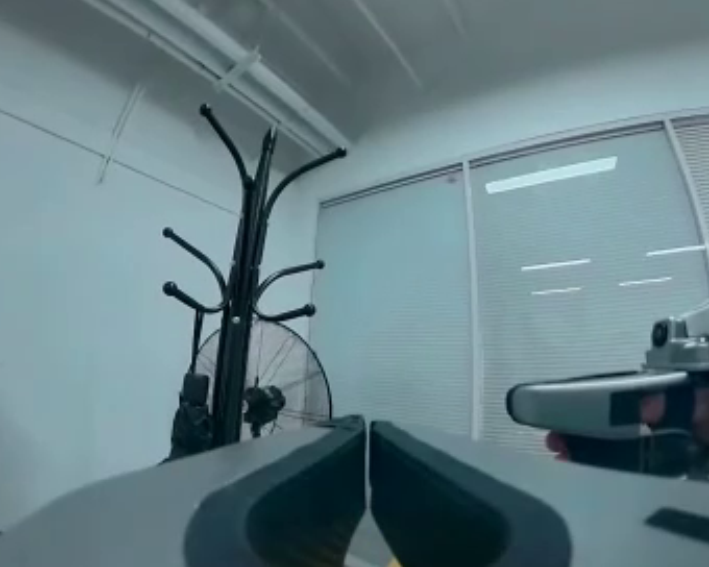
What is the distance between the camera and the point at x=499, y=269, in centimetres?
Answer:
About 143.2 centimetres
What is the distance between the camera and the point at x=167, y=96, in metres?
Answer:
About 1.600 metres
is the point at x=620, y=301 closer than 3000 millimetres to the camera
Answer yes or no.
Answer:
Yes
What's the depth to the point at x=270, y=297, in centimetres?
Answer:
About 201.3 centimetres
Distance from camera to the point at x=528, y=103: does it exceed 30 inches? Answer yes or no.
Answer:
Yes
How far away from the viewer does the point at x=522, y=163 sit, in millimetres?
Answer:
About 1462 millimetres
